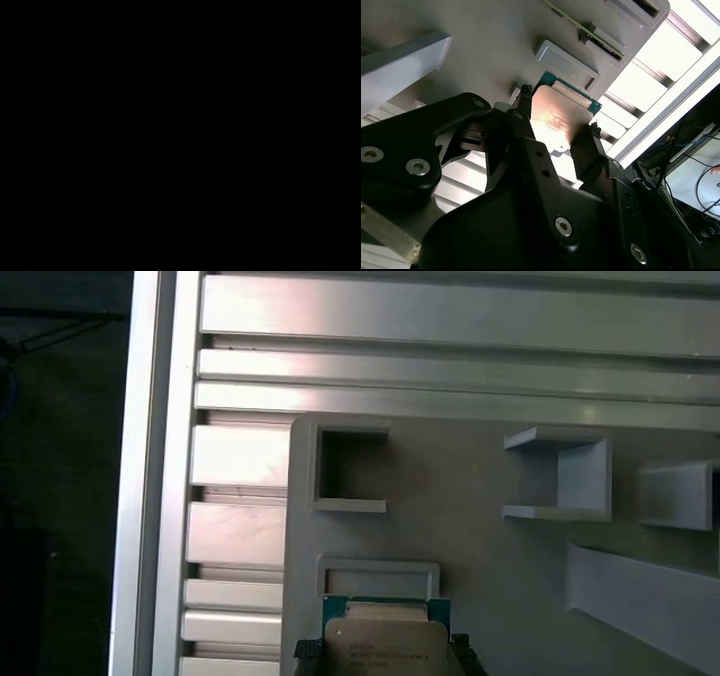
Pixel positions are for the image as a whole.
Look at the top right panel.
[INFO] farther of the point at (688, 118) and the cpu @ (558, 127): The point at (688, 118)
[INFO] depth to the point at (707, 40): 19.2 centimetres
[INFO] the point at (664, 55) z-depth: 19.9 centimetres
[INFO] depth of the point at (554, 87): 13.5 centimetres
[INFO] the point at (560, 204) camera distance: 6.9 centimetres
